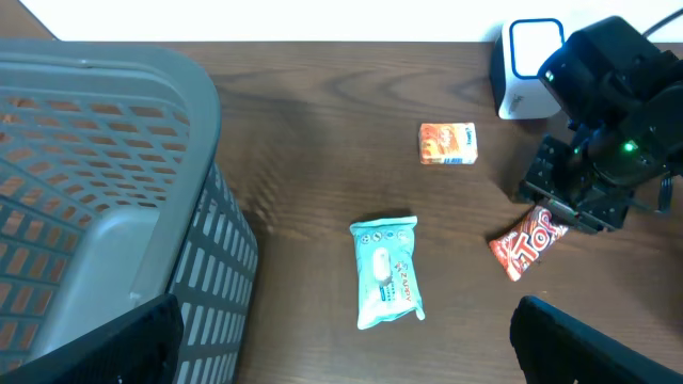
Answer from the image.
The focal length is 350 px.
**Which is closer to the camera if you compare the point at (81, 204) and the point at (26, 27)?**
The point at (81, 204).

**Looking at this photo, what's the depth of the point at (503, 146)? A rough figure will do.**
498 mm.

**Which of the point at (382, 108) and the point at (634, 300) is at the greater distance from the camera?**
The point at (382, 108).

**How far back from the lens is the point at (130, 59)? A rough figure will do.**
221 mm.

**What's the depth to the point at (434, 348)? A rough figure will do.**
399 mm.

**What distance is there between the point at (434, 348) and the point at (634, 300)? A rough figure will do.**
245 mm.

